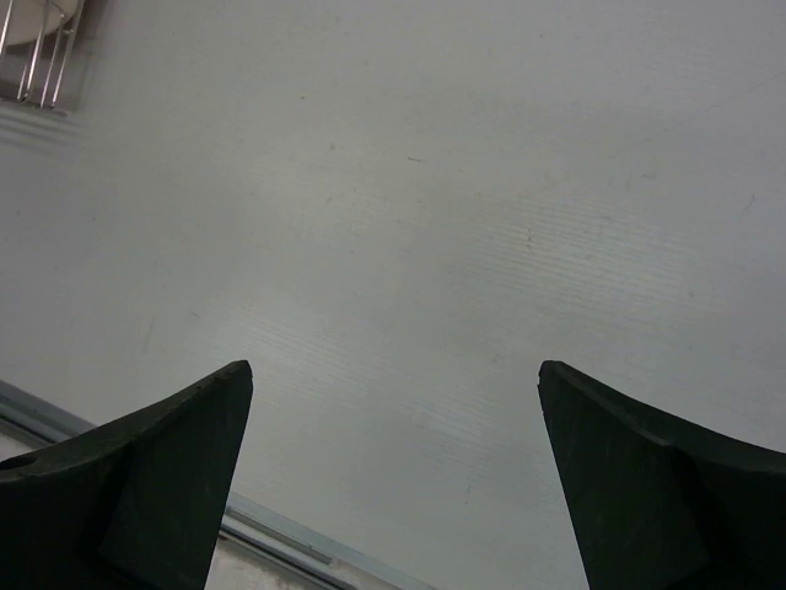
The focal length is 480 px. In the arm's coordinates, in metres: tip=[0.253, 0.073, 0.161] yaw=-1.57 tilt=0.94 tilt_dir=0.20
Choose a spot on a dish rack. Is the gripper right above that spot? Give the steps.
Dish rack: at (33, 62)
Where the gripper would land: (467, 350)
Error right in the picture ~ -0.340 m
Error up in the picture ~ 0.235 m
Picture right, in the arm's axes = (cos(yaw), sin(yaw)) = (cos(-1.57), sin(-1.57)) = (0.001, -1.000)
Picture up, in the arm's axes = (-sin(yaw), cos(yaw)) = (1.000, 0.001)
Move = error right * picture right + error up * picture up = -0.340 * (0.001, -1.000) + 0.235 * (1.000, 0.001) = (0.235, 0.340) m
Goal = tip + move = (0.253, 0.073) + (0.235, 0.340) = (0.488, 0.413) m
Length of the move = sqrt(0.235**2 + 0.340**2) = 0.413 m
Lined up (within 0.02 m)? 0.413 >= 0.02, so no
